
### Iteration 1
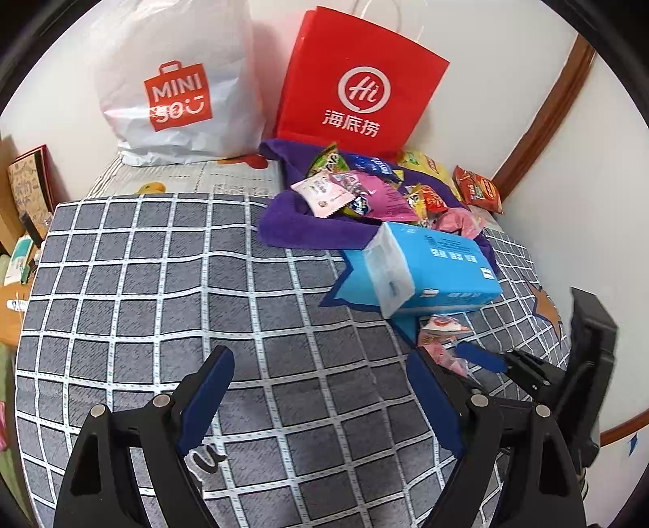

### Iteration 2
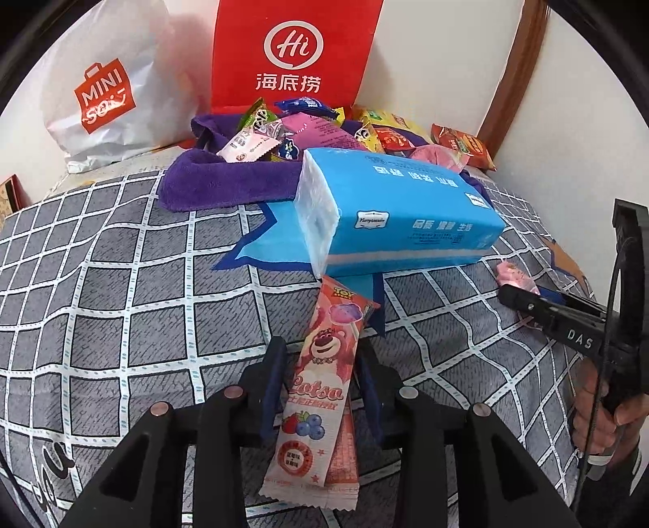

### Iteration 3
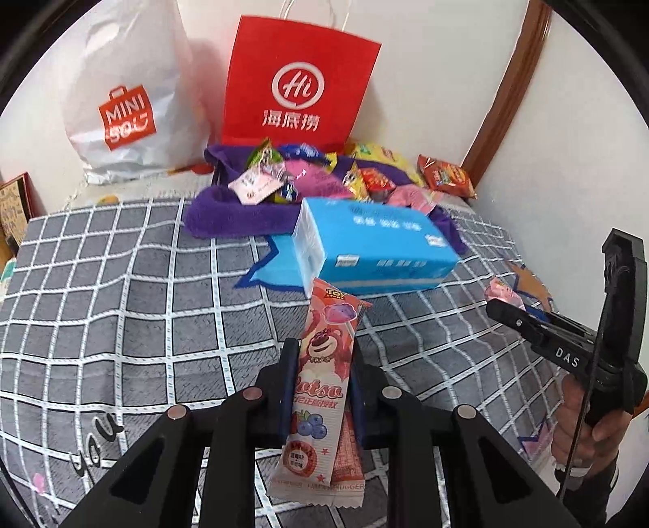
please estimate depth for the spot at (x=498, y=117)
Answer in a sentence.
The depth of the spot at (x=498, y=117) is 459 mm.
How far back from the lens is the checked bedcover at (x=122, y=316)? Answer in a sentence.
The estimated depth of the checked bedcover at (x=122, y=316) from the camera is 157 mm.
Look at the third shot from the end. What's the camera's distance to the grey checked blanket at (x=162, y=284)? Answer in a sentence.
The distance from the camera to the grey checked blanket at (x=162, y=284) is 187 mm.
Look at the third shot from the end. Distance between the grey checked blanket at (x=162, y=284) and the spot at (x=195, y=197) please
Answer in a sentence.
From the grey checked blanket at (x=162, y=284) to the spot at (x=195, y=197) it is 115 mm.
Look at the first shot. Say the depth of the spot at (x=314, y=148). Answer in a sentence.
The z-distance from the camera to the spot at (x=314, y=148) is 367 mm.
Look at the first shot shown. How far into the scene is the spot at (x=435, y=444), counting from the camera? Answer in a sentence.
From the lens, the spot at (x=435, y=444) is about 166 mm away.
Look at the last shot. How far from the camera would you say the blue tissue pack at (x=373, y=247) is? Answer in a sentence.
The camera is separated from the blue tissue pack at (x=373, y=247) by 205 mm.
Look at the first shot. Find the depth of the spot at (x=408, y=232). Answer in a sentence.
From the lens, the spot at (x=408, y=232) is about 237 mm away.
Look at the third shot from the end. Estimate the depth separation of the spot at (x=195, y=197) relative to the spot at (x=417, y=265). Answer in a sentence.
With the spot at (x=417, y=265) set to zero depth, the spot at (x=195, y=197) sits at 35 mm.
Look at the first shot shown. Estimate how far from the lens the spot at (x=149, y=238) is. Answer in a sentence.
The spot at (x=149, y=238) is at a depth of 206 mm.
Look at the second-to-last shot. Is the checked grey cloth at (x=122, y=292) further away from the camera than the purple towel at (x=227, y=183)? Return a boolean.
False
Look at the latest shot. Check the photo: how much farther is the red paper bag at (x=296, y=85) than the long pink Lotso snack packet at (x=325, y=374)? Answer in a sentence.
The depth gap between the long pink Lotso snack packet at (x=325, y=374) and the farther red paper bag at (x=296, y=85) is 209 mm.
